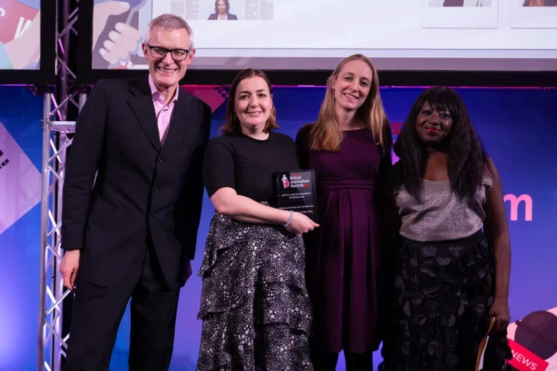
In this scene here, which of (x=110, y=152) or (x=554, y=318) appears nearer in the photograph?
(x=110, y=152)

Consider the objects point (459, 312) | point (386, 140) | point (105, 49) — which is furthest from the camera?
point (105, 49)

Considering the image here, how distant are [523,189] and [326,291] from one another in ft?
6.54

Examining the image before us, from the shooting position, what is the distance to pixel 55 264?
3160mm

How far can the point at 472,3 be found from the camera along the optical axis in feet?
9.52

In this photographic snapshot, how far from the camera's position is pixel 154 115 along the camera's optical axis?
199 centimetres

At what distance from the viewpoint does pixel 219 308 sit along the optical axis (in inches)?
74.1

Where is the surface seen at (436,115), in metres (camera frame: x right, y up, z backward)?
(0.68, 0.30, -2.05)

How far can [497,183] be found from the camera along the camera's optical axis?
2.03 meters

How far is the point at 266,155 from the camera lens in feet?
6.56

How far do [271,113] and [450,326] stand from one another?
1.15 meters

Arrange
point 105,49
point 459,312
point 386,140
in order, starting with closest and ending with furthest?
point 459,312
point 386,140
point 105,49

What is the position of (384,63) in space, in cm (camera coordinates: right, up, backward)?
(65, 75, -294)

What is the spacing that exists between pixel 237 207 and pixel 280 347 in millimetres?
565

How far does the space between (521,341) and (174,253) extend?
101 inches

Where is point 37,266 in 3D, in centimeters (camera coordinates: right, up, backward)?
(-174, -59, -346)

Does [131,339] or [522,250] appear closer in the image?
[131,339]

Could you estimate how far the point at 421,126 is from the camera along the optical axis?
2.09 m

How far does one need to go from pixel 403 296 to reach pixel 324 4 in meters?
1.88

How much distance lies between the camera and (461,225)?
1.96 meters

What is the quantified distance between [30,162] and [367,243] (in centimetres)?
262

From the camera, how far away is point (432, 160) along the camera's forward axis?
6.87 feet

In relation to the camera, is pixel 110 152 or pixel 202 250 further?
pixel 202 250
